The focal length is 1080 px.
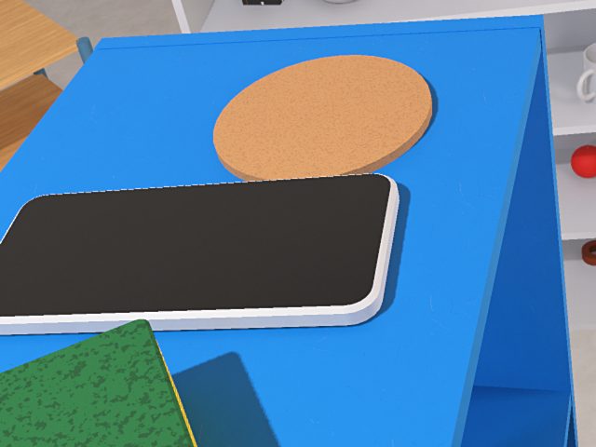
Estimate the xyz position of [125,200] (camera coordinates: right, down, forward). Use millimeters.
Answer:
(-65, -9, 405)

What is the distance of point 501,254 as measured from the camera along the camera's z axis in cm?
54.2

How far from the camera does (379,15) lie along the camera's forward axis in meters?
1.785

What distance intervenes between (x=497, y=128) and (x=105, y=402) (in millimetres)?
191

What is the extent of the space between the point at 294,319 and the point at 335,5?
1561 millimetres

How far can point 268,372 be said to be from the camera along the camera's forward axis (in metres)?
0.331

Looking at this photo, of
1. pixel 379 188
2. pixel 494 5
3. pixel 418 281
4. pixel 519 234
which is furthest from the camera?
pixel 494 5

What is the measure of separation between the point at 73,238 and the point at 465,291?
145 mm

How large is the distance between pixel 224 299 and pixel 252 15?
5.191ft

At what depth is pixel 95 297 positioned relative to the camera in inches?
14.32

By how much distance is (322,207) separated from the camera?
376 mm

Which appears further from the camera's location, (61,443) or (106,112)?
(106,112)

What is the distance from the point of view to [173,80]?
1.598 feet

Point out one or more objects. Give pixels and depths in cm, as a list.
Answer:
- coaster (323, 119): 42.8 cm

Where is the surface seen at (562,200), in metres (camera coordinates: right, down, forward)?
(0.501, -0.043, 2.052)

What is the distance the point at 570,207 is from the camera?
2032 mm

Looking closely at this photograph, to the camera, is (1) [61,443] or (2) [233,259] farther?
(2) [233,259]

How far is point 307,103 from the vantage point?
1.442 feet
